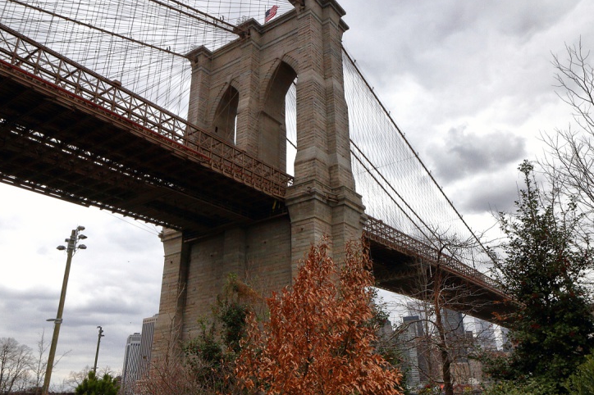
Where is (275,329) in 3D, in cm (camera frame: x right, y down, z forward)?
(-30, 191, 720)

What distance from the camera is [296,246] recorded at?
16.8 metres

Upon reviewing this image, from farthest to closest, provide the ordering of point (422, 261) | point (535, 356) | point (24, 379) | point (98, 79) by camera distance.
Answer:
1. point (24, 379)
2. point (422, 261)
3. point (98, 79)
4. point (535, 356)

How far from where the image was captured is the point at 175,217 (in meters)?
19.0

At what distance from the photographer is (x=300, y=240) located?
1677 cm

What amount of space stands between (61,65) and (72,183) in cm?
492

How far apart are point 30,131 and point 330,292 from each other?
10225 mm

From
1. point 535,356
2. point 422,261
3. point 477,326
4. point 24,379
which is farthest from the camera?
point 477,326

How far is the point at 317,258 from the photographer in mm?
7780

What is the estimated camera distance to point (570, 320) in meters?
7.92

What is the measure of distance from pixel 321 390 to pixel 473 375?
13.2 meters

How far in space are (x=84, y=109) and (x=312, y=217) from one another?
7969 millimetres

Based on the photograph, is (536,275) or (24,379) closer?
(536,275)

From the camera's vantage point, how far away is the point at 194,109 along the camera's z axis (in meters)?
24.0

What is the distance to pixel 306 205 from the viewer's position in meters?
17.2

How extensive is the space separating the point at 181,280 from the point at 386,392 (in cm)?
1453

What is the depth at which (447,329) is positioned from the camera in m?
14.8

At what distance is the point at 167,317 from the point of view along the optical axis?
737 inches

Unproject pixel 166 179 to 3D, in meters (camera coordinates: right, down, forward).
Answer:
(-4.20, -0.59, 16.05)

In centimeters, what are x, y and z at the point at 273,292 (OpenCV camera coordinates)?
(-35, 148, 775)

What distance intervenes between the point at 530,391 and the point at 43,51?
1206cm
